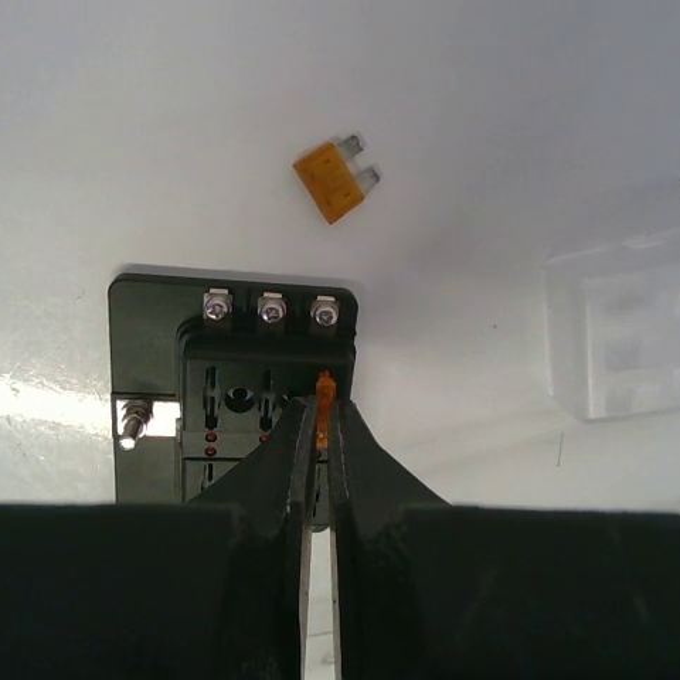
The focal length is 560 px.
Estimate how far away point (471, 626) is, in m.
0.029
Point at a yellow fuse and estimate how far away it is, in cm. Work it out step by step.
Location: (337, 190)
Edges: (322, 144), (359, 205)
Size in the image = sqrt((359 - 322)^2 + (205 - 144)^2) = 71 px
Real size ≈ 1.9 cm
Distance from the camera = focal length * real size / size in the image = 560 * 1.9 / 71 = 15.0 cm
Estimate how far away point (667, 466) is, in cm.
20.1
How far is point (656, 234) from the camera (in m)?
0.166
